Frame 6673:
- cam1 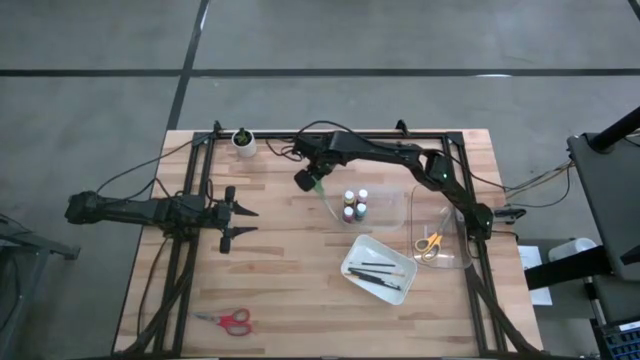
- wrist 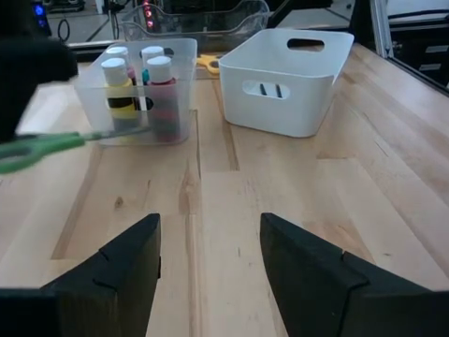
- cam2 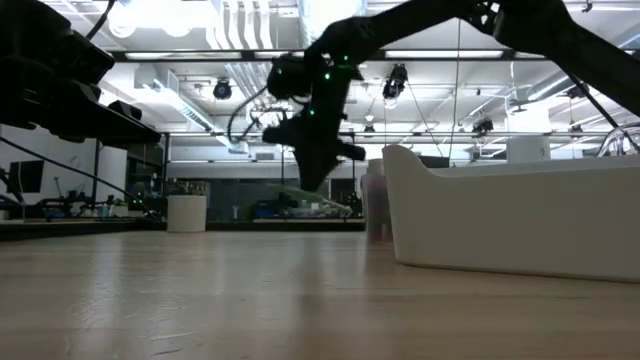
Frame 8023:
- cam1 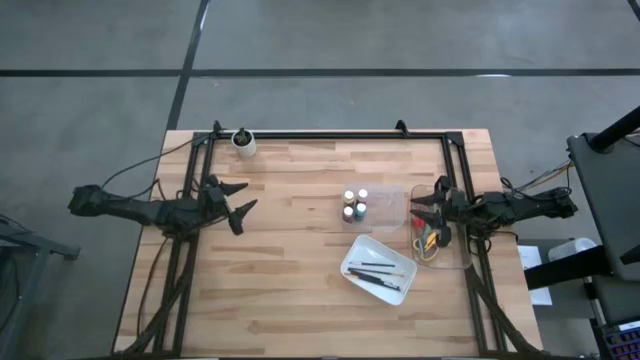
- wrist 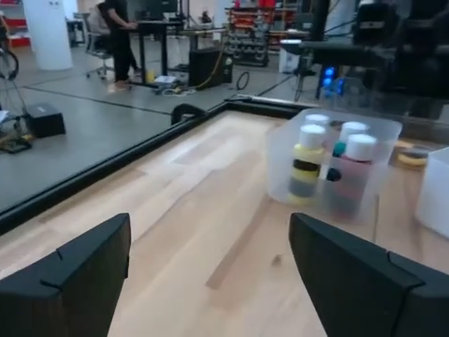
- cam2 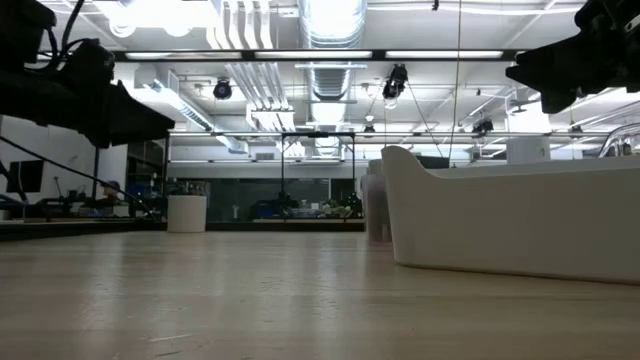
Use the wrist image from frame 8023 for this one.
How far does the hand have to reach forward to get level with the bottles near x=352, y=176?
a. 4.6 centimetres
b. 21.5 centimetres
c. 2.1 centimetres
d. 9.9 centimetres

b. 21.5 centimetres

